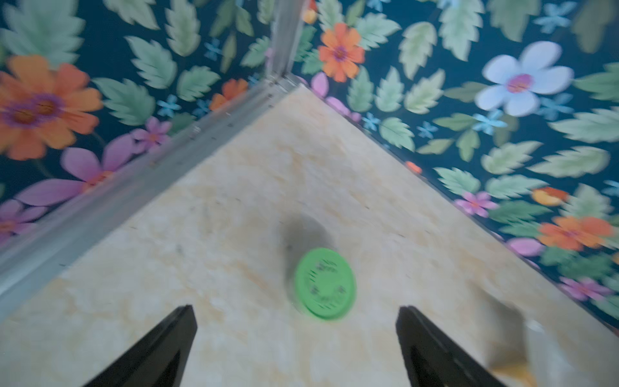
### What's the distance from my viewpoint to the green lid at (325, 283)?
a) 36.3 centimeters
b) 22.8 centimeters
b)

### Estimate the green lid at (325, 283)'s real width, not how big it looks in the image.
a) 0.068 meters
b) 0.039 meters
a)

